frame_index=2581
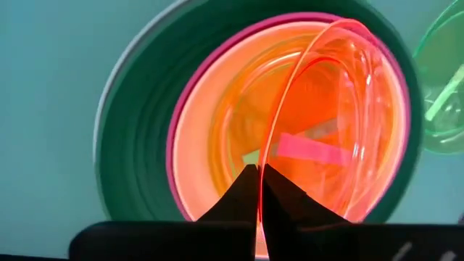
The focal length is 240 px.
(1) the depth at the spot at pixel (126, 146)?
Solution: Approximately 18.1 centimetres.
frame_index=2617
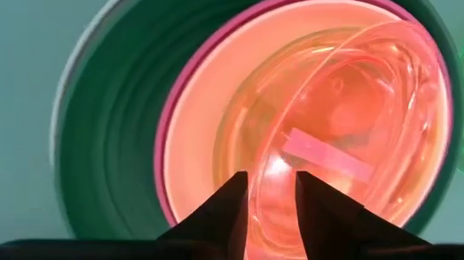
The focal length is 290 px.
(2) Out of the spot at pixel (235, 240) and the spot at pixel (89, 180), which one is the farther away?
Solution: The spot at pixel (89, 180).
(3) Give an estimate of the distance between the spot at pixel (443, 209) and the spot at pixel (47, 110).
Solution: Approximately 33.9 centimetres.
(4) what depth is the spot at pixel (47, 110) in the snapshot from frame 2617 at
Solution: Approximately 17.2 centimetres.
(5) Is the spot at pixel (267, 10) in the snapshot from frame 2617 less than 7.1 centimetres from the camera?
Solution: No.
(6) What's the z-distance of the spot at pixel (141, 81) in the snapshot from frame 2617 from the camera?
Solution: Approximately 16.7 centimetres.
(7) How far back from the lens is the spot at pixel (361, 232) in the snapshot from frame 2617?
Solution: Approximately 6.1 centimetres.
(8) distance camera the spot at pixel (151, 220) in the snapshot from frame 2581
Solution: Approximately 19.3 centimetres.
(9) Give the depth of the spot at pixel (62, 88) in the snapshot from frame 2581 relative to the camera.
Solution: Approximately 16.2 centimetres.
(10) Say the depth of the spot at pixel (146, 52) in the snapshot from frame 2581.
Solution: Approximately 16.6 centimetres.
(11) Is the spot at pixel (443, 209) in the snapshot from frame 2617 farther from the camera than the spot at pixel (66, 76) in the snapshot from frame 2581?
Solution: Yes.
